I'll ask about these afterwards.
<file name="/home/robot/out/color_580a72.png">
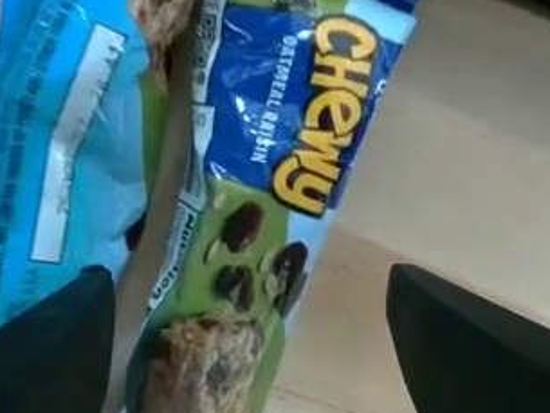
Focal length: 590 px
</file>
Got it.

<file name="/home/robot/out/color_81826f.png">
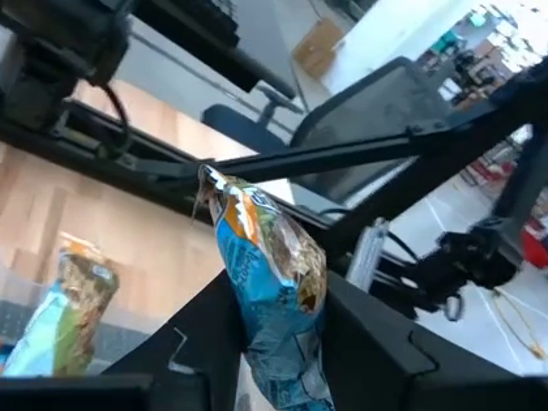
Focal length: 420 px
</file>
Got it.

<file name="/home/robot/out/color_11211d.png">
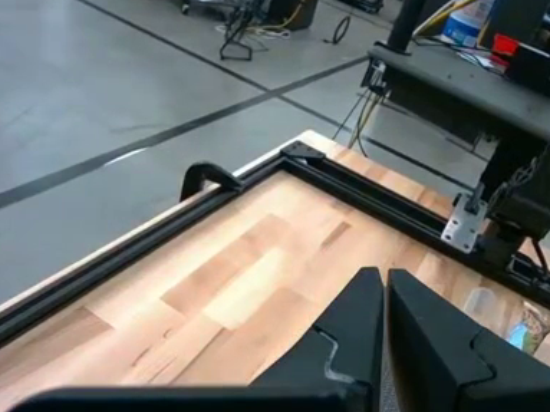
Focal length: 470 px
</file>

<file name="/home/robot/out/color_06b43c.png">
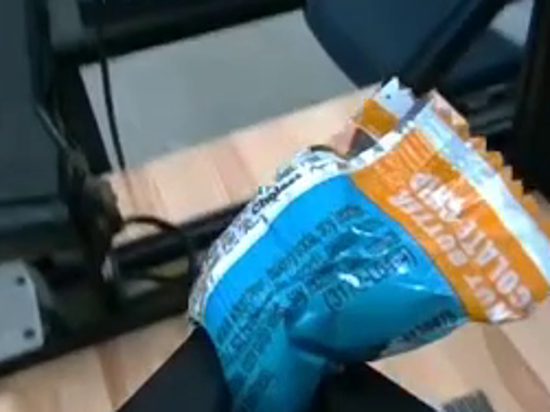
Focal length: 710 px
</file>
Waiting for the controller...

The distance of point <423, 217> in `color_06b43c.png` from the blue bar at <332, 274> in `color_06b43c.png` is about 12 millimetres.
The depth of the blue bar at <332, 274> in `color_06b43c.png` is 83 millimetres.
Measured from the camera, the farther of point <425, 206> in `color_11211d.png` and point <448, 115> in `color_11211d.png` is point <448, 115> in `color_11211d.png`.
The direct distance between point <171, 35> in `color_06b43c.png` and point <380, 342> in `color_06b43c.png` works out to 688 millimetres.
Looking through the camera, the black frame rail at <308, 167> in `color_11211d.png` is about 770 millimetres away.
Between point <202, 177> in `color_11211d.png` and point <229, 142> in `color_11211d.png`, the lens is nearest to point <202, 177> in `color_11211d.png`.
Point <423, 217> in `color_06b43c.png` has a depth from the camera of 83 millimetres.
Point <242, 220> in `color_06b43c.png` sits 96 millimetres from the camera.
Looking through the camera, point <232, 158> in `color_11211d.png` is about 2376 millimetres away.
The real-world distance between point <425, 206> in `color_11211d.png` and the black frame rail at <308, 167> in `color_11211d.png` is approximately 214 millimetres.
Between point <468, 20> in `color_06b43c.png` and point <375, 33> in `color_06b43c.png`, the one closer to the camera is point <468, 20> in `color_06b43c.png`.
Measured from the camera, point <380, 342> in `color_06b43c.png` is 83 millimetres away.
